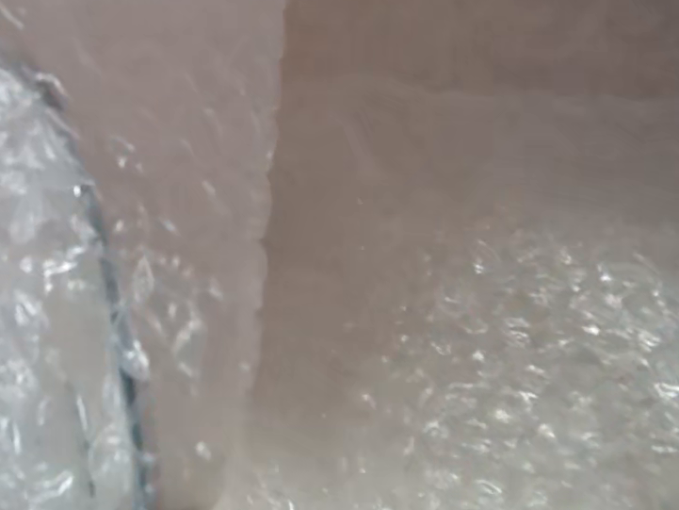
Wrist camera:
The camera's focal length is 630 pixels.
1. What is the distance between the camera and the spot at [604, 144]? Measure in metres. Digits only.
0.174
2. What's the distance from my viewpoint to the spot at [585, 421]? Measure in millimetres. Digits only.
183
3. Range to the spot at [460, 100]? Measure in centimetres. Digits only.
18.6
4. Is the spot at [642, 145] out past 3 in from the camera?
yes
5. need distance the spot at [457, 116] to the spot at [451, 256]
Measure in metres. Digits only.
0.035
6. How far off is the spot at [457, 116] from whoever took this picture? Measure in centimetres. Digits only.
18.7
